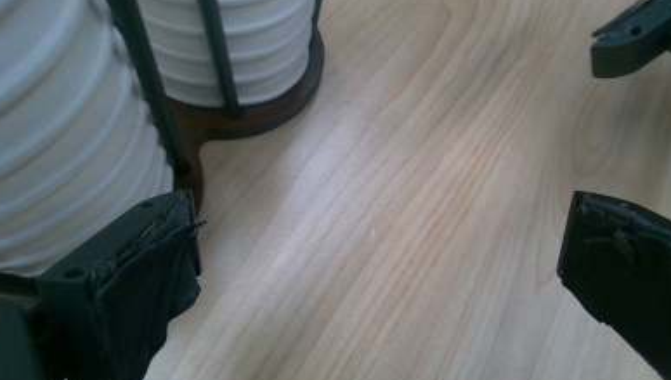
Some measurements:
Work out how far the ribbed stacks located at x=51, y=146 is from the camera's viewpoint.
8.8 centimeters
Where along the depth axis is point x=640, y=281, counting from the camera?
6.4 centimeters
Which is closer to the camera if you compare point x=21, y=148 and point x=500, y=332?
point x=21, y=148
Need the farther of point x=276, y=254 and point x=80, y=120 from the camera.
point x=276, y=254
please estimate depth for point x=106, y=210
11.7 centimeters
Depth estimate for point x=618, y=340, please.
17.0 centimeters
